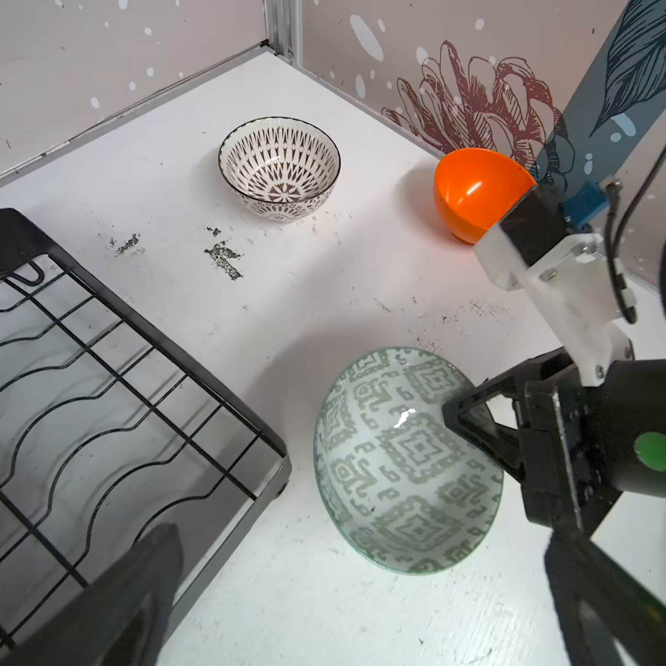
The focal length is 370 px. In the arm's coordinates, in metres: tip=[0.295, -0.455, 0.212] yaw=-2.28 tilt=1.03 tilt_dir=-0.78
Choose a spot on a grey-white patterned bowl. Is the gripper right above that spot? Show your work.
Grey-white patterned bowl: at (409, 484)
Going straight down, the gripper lands at: (322, 562)
Error right in the image ≈ 0.054 m
Error up in the image ≈ 0.041 m
Image right, in the arm's axes = (cos(yaw), sin(yaw)) = (cos(-2.28), sin(-2.28)) = (-0.651, -0.759)
Image up, in the arm's axes = (-sin(yaw), cos(yaw)) = (0.759, -0.651)
Move = error right × image right + error up × image up = 0.054 × (-0.651, -0.759) + 0.041 × (0.759, -0.651) = (-0.004, -0.068) m
New position = tip + move = (0.295, -0.455) + (-0.004, -0.068) = (0.291, -0.523) m
Length of the move = √((-0.004)² + (-0.068)²) = 0.068 m
Lined up (within 0.02 m)? 0.068 ≥ 0.02, so no
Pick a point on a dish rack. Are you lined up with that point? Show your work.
Dish rack: at (39, 431)
Going straight down, the gripper lands at: (322, 562)
Error right in the image ≈ -0.205 m
Error up in the image ≈ 0.076 m
Image right, in the arm's axes = (cos(yaw), sin(yaw)) = (cos(-2.28), sin(-2.28)) = (-0.651, -0.759)
Image up, in the arm's axes = (-sin(yaw), cos(yaw)) = (0.759, -0.651)
Move = error right × image right + error up × image up = -0.205 × (-0.651, -0.759) + 0.076 × (0.759, -0.651) = (0.191, 0.106) m
New position = tip + move = (0.295, -0.455) + (0.191, 0.106) = (0.486, -0.349) m
Length of the move = √(0.191² + 0.106²) = 0.218 m
Lined up (within 0.02 m)? 0.218 ≥ 0.02, so no
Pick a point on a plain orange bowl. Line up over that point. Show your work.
Plain orange bowl: at (479, 181)
Going straight down, the gripper lands at: (322, 562)
Error right in the image ≈ 0.157 m
Error up in the image ≈ 0.341 m
Image right, in the arm's axes = (cos(yaw), sin(yaw)) = (cos(-2.28), sin(-2.28)) = (-0.651, -0.759)
Image up, in the arm's axes = (-sin(yaw), cos(yaw)) = (0.759, -0.651)
Move = error right × image right + error up × image up = 0.157 × (-0.651, -0.759) + 0.341 × (0.759, -0.651) = (0.157, -0.341) m
New position = tip + move = (0.295, -0.455) + (0.157, -0.341) = (0.452, -0.796) m
Length of the move = √(0.157² + (-0.341)²) = 0.375 m
Already lined up (within 0.02 m)? 0.375 ≥ 0.02, so no
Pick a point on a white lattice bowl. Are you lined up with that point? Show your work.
White lattice bowl: at (279, 158)
Going straight down, the gripper lands at: (322, 562)
Error right in the image ≈ -0.064 m
Error up in the image ≈ 0.355 m
Image right, in the arm's axes = (cos(yaw), sin(yaw)) = (cos(-2.28), sin(-2.28)) = (-0.651, -0.759)
Image up, in the arm's axes = (-sin(yaw), cos(yaw)) = (0.759, -0.651)
Move = error right × image right + error up × image up = -0.064 × (-0.651, -0.759) + 0.355 × (0.759, -0.651) = (0.311, -0.183) m
New position = tip + move = (0.295, -0.455) + (0.311, -0.183) = (0.606, -0.638) m
Length of the move = √(0.311² + (-0.183)²) = 0.361 m
Lined up (within 0.02 m)? 0.361 ≥ 0.02, so no
